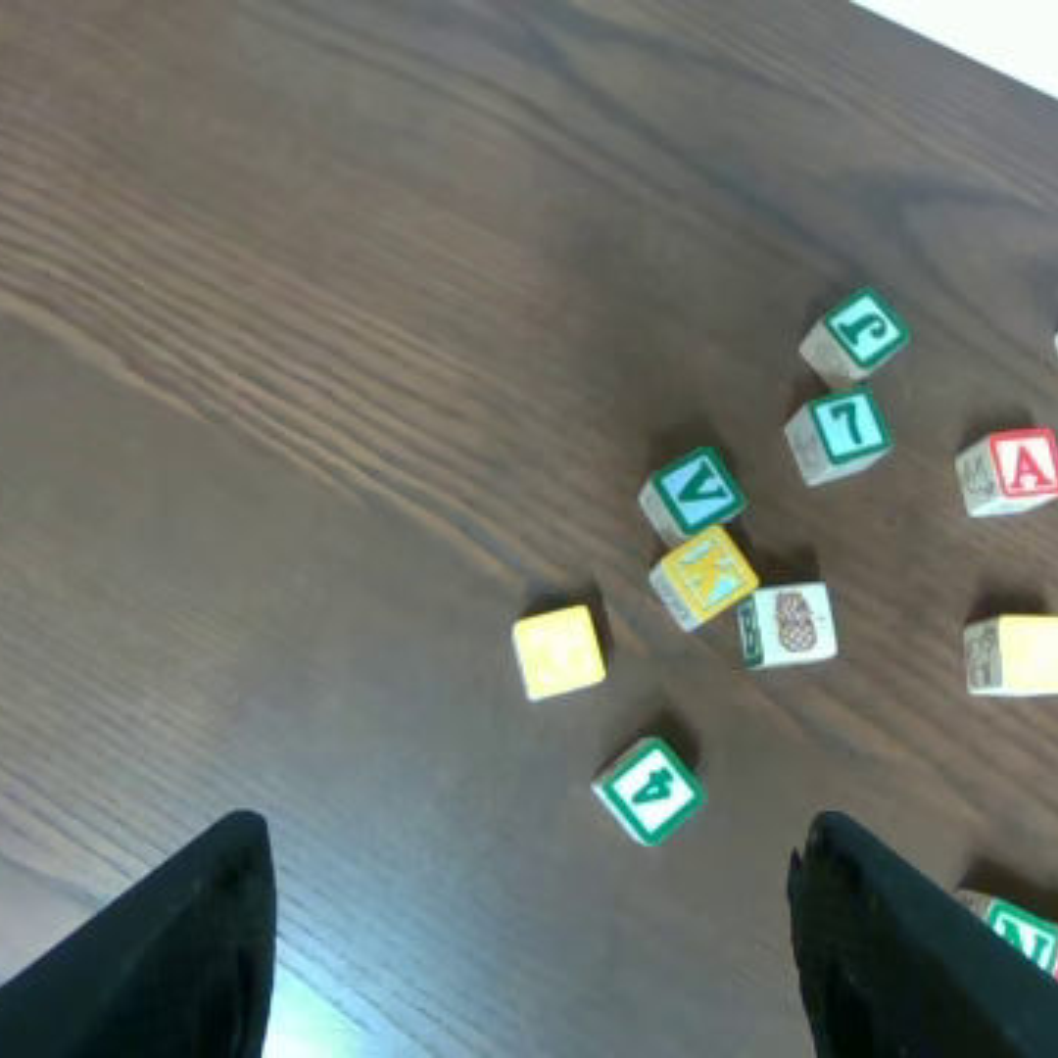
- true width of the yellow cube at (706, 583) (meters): 0.035
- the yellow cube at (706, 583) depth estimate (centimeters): 38.1
